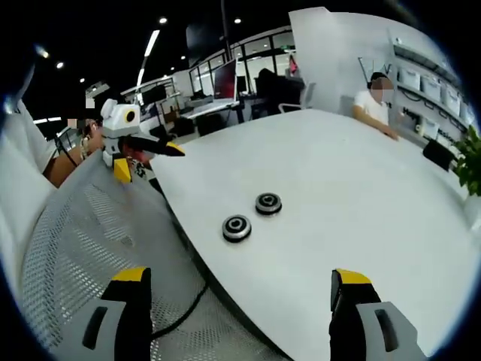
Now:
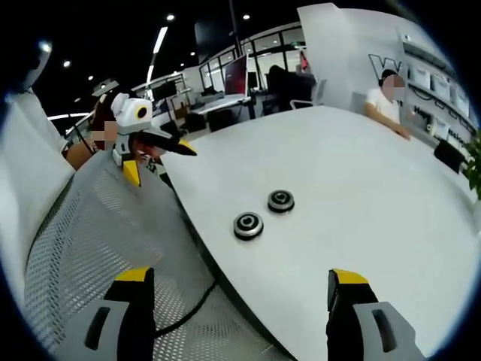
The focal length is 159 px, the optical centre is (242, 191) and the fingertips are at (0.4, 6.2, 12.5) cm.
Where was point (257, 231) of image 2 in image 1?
[245, 233]
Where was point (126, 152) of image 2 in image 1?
[117, 152]
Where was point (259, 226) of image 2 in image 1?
[247, 228]
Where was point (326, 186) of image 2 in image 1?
[314, 188]
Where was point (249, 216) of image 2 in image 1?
[238, 218]
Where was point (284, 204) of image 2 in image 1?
[271, 206]
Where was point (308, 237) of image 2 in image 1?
[296, 238]
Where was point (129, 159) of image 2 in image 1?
[120, 157]
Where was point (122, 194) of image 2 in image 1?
[112, 199]
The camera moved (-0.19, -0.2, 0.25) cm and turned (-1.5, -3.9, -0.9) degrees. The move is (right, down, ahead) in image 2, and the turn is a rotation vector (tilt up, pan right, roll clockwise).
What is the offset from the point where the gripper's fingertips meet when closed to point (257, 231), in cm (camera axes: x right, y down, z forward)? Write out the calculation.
Match in image 1: (245, 233)
Lens distortion: small
With the camera's turn undone = (245, 233) rotated by (1.5, 3.9, 0.9) degrees = (255, 229)
Disparity in x = 255 − 257 = -2 px, too small to triangulate
Depth ≈ 21.4 cm
Right of the camera = (x − centre x) × depth ÷ focal length = (257 − 242) × 21.4 ÷ 159 = 2.0 cm
Down from the camera = (y − centre y) × depth ÷ focal length = (231 − 191) × 21.4 ÷ 159 = 5.4 cm
From the fingertips = (right, down, depth) − fingertips = (2.0, 5.4, 21.4) − (0.4, 6.2, 12.5) = (1.6, -0.8, 8.9) cm
Would the fingertips close on that exact spot? no
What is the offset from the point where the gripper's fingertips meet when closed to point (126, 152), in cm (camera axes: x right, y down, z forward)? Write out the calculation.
Match in image 1: (117, 152)
Lens distortion: too large to triangulate
Depth ≈ 20.2 cm
Right of the camera ≈ -18.6 cm
Down from the camera ≈ -6.4 cm
From the fingertips = (right, down, depth) − fingertips = (-18.6, -6.4, 20.2) − (0.4, 6.2, 12.5) = (-19.0, -12.6, 7.7) cm
Would the fingertips close on that exact spot? no
